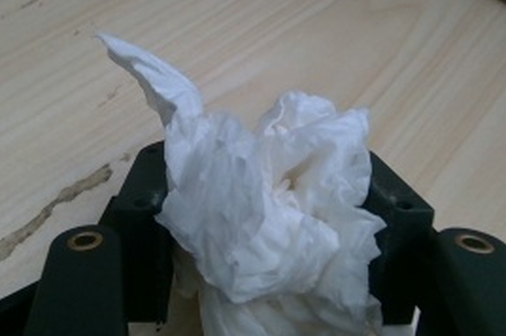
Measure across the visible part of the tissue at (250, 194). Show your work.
Real span ~ 4.2 cm
Endpoints: (160, 223), (369, 156)
Span in pixels = sqrt((369 - 160)**2 + (223 - 156)**2) = 219 px
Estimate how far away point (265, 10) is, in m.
0.171
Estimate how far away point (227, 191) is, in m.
0.069
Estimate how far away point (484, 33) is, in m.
0.174
